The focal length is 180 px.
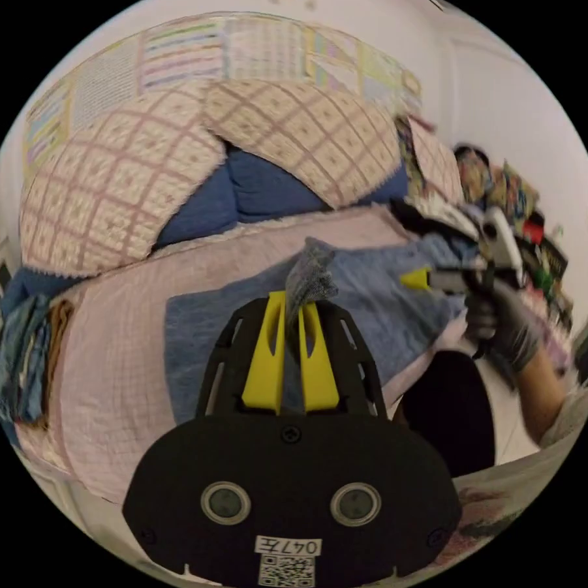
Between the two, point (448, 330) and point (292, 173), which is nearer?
point (448, 330)

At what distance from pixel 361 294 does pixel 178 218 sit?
637 millimetres

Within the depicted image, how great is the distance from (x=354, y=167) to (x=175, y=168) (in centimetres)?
75.8

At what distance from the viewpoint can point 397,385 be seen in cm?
31.1

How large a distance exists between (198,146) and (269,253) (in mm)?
495

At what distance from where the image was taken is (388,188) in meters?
0.841

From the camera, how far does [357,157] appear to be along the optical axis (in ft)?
2.338

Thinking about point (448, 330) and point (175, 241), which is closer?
point (448, 330)

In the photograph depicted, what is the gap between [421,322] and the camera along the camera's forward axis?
0.376 metres

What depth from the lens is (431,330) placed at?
36.1cm

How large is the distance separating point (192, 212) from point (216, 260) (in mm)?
228

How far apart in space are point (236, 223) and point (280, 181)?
250mm

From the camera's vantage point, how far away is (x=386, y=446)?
0.041m

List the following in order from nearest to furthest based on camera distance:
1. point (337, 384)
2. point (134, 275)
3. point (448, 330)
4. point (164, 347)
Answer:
point (337, 384), point (164, 347), point (448, 330), point (134, 275)

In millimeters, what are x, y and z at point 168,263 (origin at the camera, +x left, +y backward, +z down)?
(411, -516, -99)

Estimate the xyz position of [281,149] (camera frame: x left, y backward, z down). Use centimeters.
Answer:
(4.8, -59.3, -56.8)

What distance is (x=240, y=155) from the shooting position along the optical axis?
22.87 inches

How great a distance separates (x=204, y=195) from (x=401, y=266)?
0.714 metres

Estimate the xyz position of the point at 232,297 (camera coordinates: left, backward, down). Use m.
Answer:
(0.144, -0.411, 0.009)

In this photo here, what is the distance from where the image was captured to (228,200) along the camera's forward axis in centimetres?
64.4

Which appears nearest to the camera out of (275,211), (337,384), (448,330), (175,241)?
(337,384)

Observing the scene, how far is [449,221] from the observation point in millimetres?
541

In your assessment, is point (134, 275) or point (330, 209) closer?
point (134, 275)
